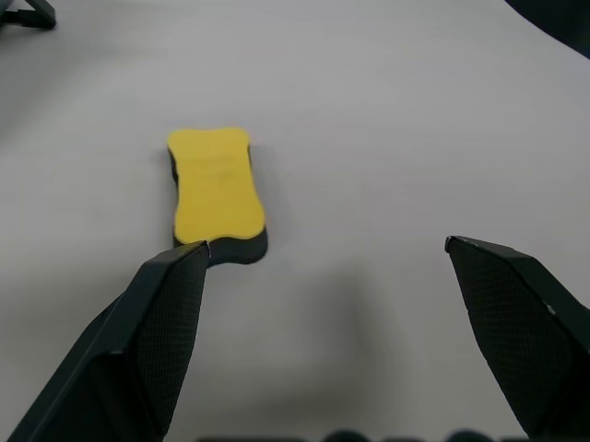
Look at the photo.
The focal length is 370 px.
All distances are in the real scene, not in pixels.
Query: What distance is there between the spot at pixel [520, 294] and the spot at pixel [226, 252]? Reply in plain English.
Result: The spot at pixel [520, 294] and the spot at pixel [226, 252] sit about 9.4 cm from each other.
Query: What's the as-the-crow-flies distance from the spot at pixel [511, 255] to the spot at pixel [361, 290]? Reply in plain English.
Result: Between the spot at pixel [511, 255] and the spot at pixel [361, 290], the distance is 6.4 cm.
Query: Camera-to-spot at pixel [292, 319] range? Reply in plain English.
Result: The camera sees the spot at pixel [292, 319] at a depth of 12.6 cm.
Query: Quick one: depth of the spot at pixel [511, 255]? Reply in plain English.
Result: The distance between the lens and the spot at pixel [511, 255] is 7.9 cm.
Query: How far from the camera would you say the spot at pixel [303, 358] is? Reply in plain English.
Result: The camera's distance to the spot at pixel [303, 358] comes out to 11.7 cm.
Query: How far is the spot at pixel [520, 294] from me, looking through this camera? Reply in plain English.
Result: The distance between the lens and the spot at pixel [520, 294] is 7.1 cm.
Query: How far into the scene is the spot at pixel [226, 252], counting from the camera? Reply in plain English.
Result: The camera is separated from the spot at pixel [226, 252] by 13.4 cm.
